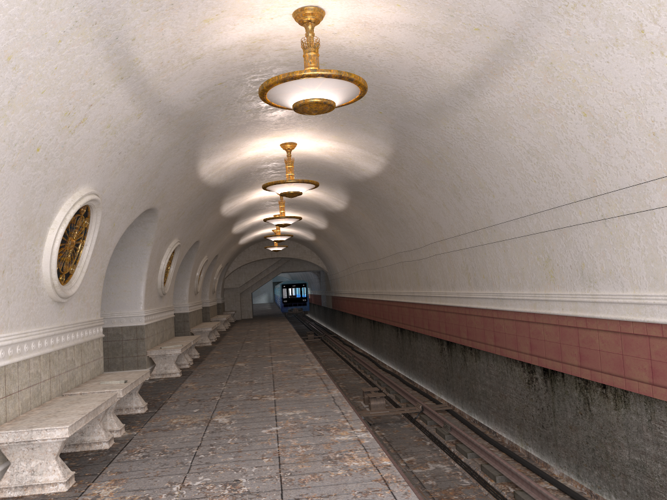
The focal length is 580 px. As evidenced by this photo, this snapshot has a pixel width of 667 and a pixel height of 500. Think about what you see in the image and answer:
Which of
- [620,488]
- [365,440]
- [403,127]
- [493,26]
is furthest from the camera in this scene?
[403,127]

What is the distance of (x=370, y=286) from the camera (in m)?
18.8

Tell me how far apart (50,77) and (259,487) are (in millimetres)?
3370

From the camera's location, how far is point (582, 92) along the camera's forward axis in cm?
492

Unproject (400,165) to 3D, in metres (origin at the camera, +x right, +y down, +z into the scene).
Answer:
(1.11, -1.42, 9.63)

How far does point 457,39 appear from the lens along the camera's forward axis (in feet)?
17.7

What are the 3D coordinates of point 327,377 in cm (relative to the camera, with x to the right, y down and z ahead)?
(-9, 206, 928)

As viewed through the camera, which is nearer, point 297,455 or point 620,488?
point 297,455

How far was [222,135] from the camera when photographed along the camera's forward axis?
8.53m

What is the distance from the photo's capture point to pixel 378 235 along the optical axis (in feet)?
48.9

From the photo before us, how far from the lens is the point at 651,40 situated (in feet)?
13.1

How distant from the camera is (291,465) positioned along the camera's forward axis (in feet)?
15.7

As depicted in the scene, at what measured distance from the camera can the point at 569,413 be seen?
22.5ft

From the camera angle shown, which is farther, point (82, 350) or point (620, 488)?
point (82, 350)

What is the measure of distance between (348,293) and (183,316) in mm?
9140

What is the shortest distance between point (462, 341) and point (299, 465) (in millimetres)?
6030

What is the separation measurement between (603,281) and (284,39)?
160 inches

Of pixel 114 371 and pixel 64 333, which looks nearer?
pixel 64 333

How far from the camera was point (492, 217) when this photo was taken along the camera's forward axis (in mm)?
8017

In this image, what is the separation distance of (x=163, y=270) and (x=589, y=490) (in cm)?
837

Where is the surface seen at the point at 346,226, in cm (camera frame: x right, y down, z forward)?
(40, -70, 1750)

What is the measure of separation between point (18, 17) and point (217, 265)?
19.9m

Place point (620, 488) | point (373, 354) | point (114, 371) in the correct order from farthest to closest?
point (373, 354)
point (114, 371)
point (620, 488)
